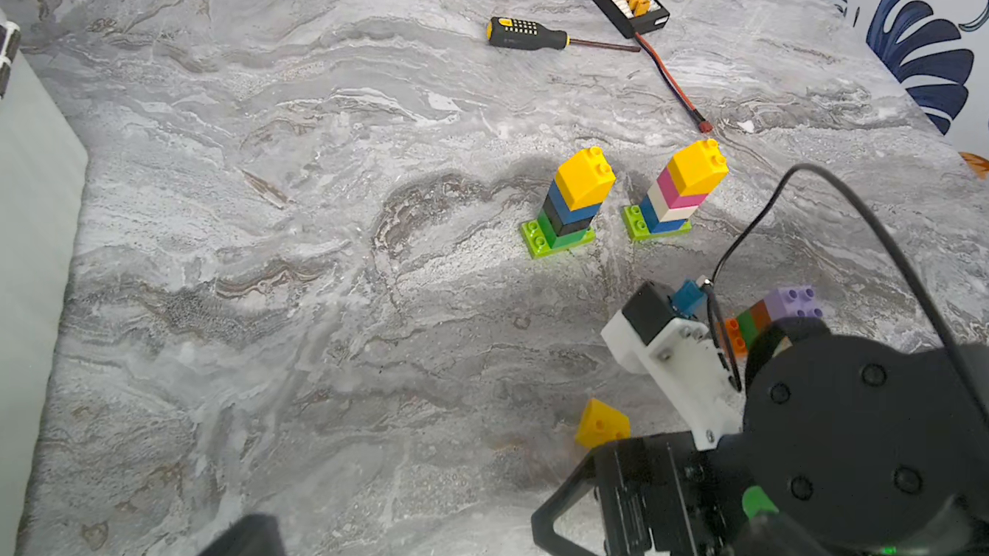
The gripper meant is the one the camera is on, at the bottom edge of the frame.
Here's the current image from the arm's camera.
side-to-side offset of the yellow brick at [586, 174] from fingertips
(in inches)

right 2.2

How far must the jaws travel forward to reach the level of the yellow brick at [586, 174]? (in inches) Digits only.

12.1

